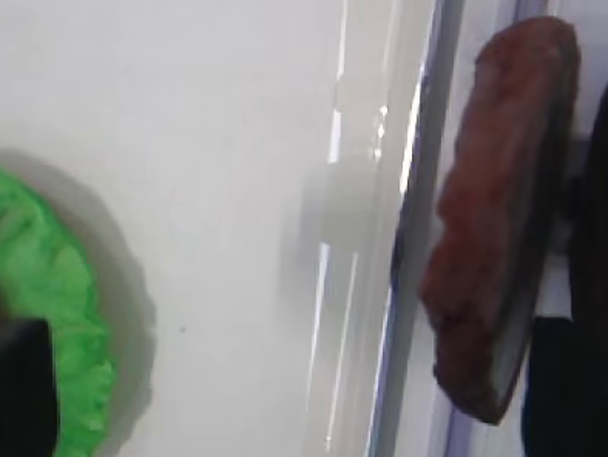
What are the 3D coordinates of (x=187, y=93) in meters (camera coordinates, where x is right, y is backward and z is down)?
(-0.036, -0.228, -0.041)

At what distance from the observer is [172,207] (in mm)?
235

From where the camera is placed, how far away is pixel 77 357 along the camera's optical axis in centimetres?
22.3

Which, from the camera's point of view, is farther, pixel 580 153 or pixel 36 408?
pixel 580 153

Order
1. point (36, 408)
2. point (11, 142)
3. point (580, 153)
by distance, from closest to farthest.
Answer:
point (36, 408), point (580, 153), point (11, 142)

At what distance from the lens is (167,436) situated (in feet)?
0.808

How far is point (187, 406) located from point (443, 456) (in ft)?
0.270

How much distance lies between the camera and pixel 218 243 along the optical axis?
0.234 metres

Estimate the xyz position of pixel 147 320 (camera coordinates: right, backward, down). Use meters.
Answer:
(-0.050, -0.241, 0.029)

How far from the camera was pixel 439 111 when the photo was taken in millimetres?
221

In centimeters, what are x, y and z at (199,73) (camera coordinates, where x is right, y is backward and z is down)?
(-3.2, -22.7, -4.7)

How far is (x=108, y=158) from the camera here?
0.235 m

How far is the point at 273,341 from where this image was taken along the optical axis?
0.778 ft

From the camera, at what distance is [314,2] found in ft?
0.721

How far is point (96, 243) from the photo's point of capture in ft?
0.786

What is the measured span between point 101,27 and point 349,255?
0.338ft

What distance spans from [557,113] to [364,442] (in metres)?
0.128

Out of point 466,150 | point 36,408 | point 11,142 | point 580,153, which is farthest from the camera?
point 11,142

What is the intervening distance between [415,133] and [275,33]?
5.1cm

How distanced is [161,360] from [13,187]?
0.232 ft

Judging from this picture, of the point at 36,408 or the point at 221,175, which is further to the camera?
the point at 221,175

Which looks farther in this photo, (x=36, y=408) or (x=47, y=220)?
(x=47, y=220)

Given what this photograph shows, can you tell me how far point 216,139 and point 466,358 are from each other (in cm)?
11.8
